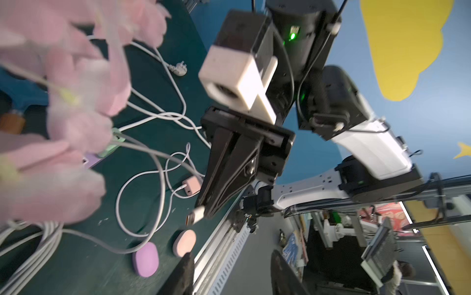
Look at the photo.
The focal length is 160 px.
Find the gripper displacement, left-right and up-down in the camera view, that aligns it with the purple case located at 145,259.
Left 16.9cm and down 21.8cm.
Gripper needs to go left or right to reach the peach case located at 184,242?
Left.
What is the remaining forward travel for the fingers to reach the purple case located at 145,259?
Approx. 14.3cm.
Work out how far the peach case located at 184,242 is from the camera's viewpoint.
Approx. 38.6cm.
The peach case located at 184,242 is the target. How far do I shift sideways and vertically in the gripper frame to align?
Left 11.2cm and down 24.6cm.
